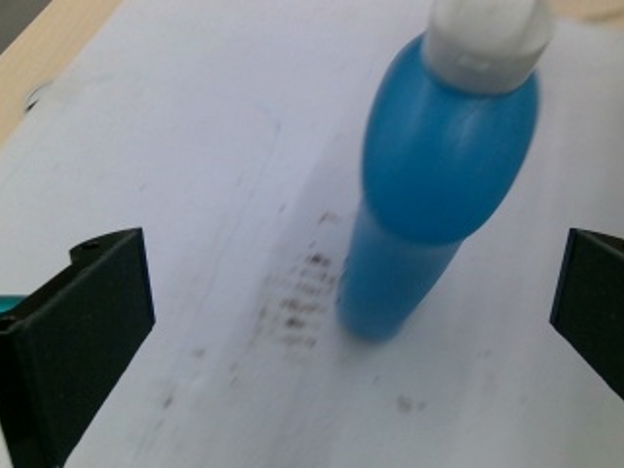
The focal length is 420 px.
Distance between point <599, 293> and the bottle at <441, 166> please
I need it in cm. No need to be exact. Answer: 6cm
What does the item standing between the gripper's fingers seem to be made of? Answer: Plastic
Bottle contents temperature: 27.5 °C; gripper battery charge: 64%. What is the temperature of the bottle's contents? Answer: 27.5 °C
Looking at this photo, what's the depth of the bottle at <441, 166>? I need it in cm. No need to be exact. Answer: 13cm
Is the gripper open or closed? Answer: Open
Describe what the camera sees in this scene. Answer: A blue bottle with a white cap stands on a white surface marked with small dark smudges. Two black gripper fingers reach in from the left and right edges. A strip of light wood-coloured surface shows in the top left corner.
